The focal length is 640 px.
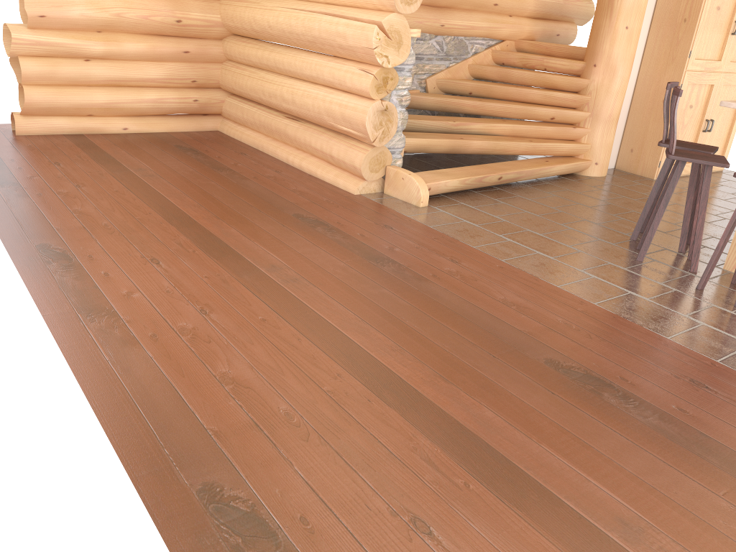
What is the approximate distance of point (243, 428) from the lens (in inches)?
104

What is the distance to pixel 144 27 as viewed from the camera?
7239mm

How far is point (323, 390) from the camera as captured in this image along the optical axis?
9.66 feet

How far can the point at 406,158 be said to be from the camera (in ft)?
25.5

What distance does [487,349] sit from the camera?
3.46 metres

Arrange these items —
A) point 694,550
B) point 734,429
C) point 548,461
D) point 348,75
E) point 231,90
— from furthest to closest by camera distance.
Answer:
1. point 231,90
2. point 348,75
3. point 734,429
4. point 548,461
5. point 694,550

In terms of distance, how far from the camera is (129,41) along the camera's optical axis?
23.7 feet

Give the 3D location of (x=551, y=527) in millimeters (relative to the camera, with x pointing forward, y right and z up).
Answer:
(2282, 657, -899)

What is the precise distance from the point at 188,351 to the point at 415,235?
245 cm

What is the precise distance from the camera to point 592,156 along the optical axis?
777 cm

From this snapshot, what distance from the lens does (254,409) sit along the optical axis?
9.06ft

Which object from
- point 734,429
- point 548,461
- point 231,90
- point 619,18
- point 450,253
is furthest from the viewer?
point 231,90

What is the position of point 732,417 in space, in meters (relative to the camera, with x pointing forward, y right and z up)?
(3.07, 1.76, -0.68)

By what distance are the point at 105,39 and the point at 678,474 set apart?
23.0 feet

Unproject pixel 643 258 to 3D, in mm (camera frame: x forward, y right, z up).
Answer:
(5050, 2184, 140)

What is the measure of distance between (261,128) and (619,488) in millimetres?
5975

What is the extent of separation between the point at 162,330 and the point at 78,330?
407 mm

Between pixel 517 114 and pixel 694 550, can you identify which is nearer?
pixel 694 550

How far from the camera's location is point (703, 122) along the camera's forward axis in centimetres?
821

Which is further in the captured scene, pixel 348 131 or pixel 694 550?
pixel 348 131

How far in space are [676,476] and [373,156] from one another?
4.07m

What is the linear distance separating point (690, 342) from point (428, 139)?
11.5 ft

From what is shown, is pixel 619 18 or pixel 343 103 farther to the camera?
pixel 619 18
